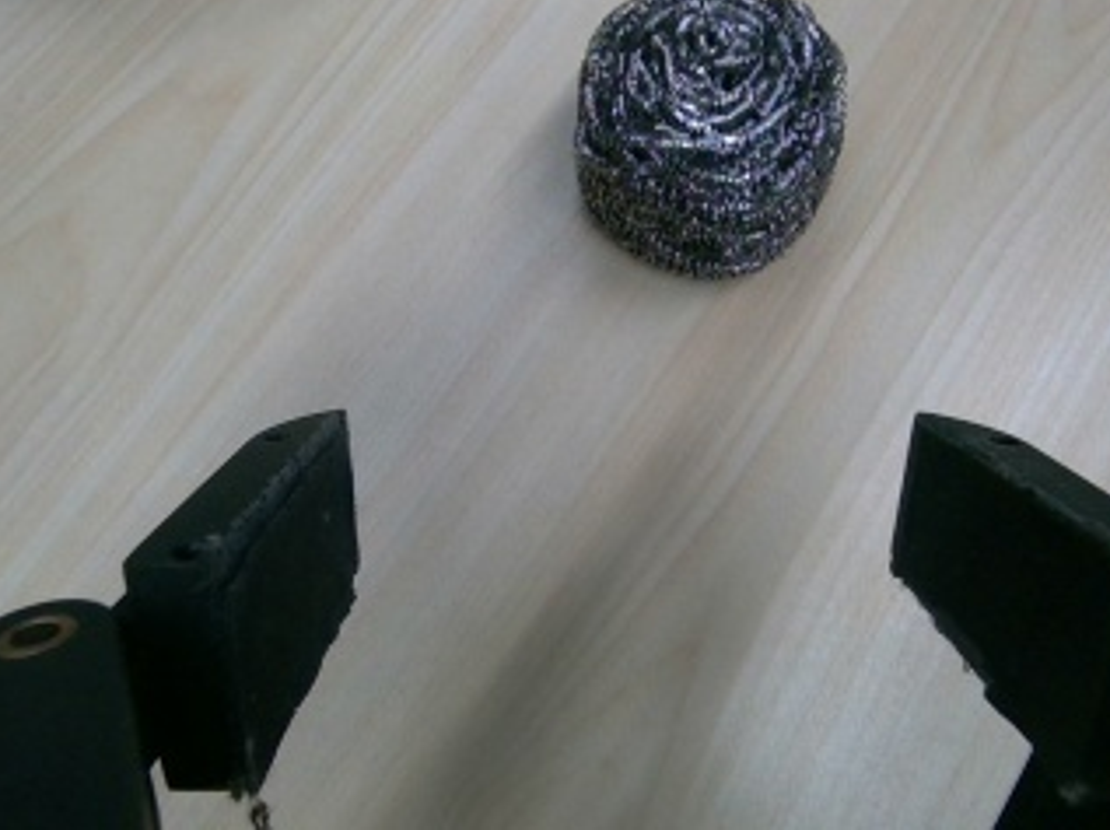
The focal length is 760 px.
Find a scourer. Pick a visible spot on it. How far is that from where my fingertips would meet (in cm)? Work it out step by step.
Where the fingertips would meet: at (625, 460), depth ≈ 11.4 cm
Scourer: at (712, 127), depth ≈ 14.7 cm
Ahead = object depth - fingertip depth = 14.7 - 11.4 = 3.3 cm
Right of the fingertips ≈ 2.0 cm
Down from the fingertips ≈ -6.2 cm
Total distance = √(ahead² + right² + down²) = √(3.3² + 2.0² + (-6.2)²) = 7.3 cm
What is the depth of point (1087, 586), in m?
0.070
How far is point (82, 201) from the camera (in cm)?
19.2
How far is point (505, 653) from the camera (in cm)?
16.2
